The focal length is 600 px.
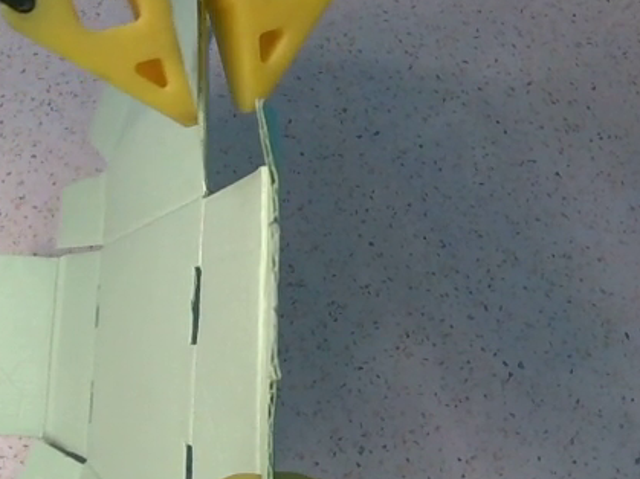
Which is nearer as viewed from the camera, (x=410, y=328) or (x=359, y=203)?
(x=410, y=328)

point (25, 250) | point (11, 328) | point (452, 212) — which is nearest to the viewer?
point (11, 328)

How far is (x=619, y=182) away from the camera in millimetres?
413

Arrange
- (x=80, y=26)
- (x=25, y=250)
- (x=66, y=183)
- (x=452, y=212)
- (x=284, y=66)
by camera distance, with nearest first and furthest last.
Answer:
(x=80, y=26) < (x=284, y=66) < (x=25, y=250) < (x=66, y=183) < (x=452, y=212)

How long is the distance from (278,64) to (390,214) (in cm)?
27.1

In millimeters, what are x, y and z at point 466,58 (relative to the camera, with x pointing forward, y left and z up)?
(441, -102, 126)

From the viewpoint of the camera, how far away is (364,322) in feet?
1.14

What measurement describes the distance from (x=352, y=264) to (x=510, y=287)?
0.10 meters

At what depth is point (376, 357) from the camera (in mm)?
340

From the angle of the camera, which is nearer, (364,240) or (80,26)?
(80,26)

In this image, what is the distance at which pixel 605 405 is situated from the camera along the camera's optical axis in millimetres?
347

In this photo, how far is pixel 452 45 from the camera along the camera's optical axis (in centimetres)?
44.4

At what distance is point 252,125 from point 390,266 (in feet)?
0.42

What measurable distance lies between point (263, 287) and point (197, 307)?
1.65 inches

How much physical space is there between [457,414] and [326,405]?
73 millimetres

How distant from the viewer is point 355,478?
0.31 metres

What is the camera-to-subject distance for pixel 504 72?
17.31 inches

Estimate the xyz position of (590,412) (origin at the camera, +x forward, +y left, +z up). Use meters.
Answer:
(0.344, -0.151, -0.098)

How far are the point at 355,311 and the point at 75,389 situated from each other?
160 millimetres

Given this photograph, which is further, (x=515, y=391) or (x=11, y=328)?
(x=515, y=391)

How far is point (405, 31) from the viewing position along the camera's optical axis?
444 mm

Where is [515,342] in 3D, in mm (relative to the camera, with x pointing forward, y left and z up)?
(355, -113, -60)

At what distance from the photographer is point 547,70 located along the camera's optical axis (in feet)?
1.46
